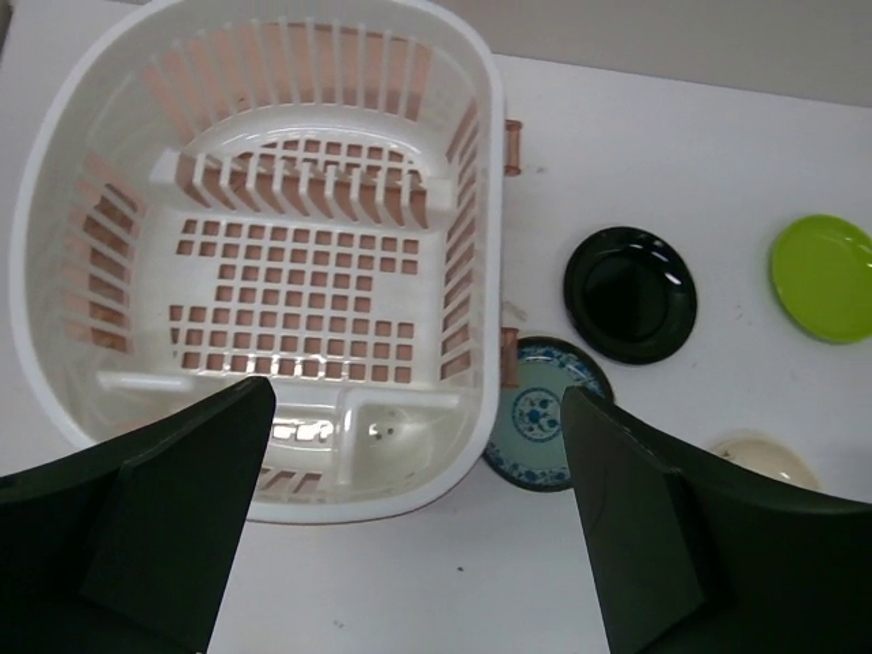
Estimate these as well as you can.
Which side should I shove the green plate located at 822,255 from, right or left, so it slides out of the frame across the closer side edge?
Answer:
Left.
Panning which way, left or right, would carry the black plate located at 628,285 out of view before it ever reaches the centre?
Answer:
Left.
